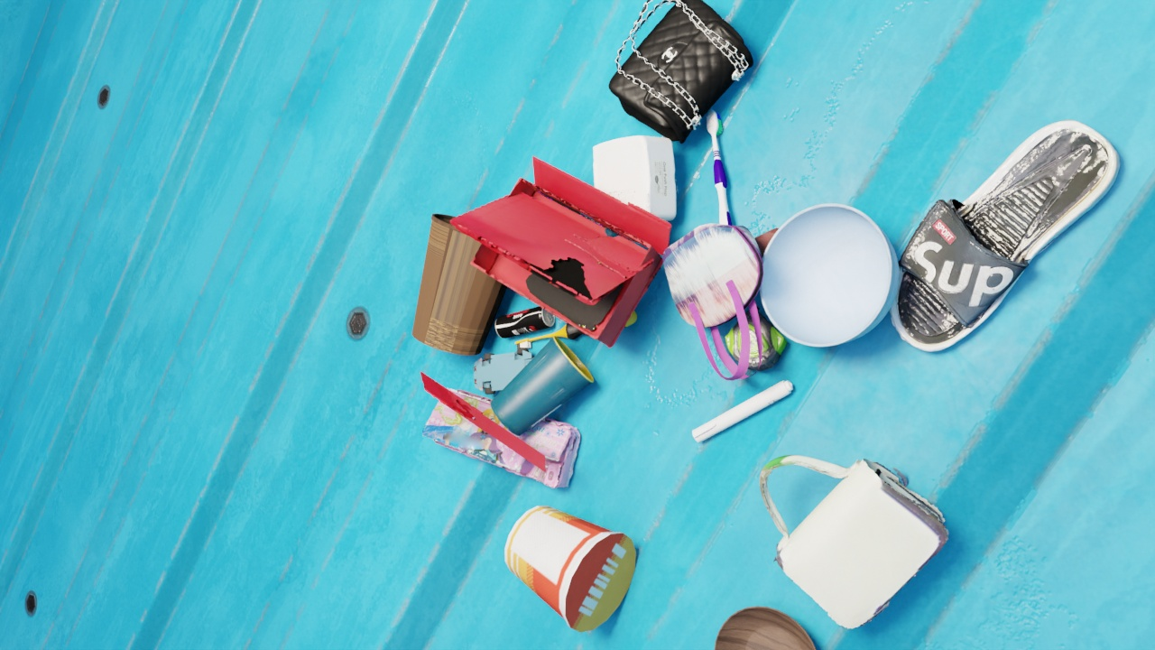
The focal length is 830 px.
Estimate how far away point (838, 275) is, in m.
0.848
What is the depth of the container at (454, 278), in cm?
114.6
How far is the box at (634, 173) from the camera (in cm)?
104.4
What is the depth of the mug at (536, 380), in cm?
106.7
